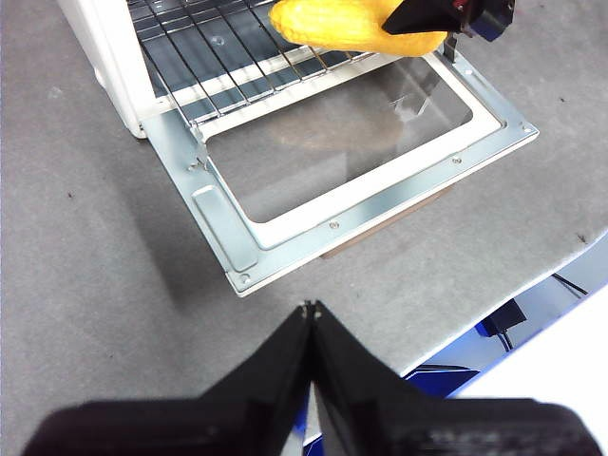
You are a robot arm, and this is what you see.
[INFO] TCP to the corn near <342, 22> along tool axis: 9.6 inches
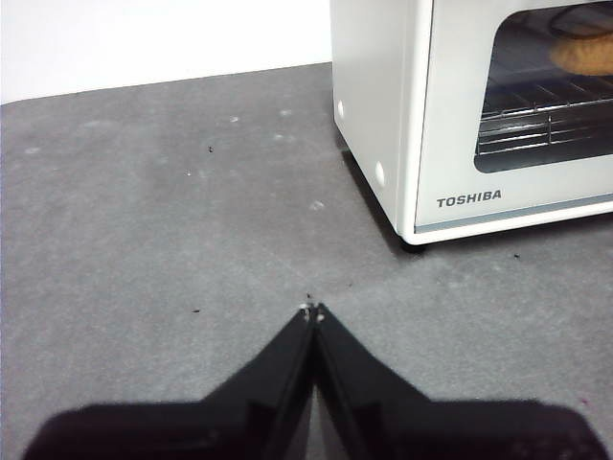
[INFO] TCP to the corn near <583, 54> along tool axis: 6.4 inches
